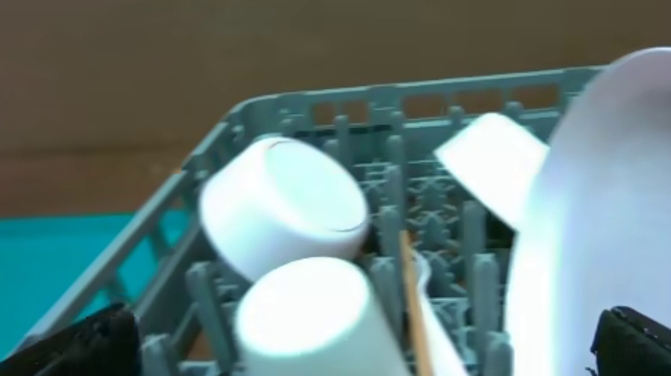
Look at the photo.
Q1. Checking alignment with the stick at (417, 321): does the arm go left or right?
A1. Right for the stick at (417, 321).

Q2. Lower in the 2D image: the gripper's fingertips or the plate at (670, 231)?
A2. The gripper's fingertips are lower in the 2D image.

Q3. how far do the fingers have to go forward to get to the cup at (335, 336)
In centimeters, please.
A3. It's 6.0 cm.

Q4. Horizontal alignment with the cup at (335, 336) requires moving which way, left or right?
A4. The answer is left.

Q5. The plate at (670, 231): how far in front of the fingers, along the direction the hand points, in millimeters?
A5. 94 mm ahead.

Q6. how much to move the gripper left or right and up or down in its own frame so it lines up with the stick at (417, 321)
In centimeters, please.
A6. To center the stick at (417, 321) on the tool axis, the gripper moves 2.7 cm right and 13.0 cm down.

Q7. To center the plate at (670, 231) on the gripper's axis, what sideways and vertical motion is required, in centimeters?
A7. The gripper should go 12.3 cm right and 3.9 cm down.

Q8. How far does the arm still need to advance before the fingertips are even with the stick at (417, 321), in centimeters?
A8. Looks like 13.9 cm.

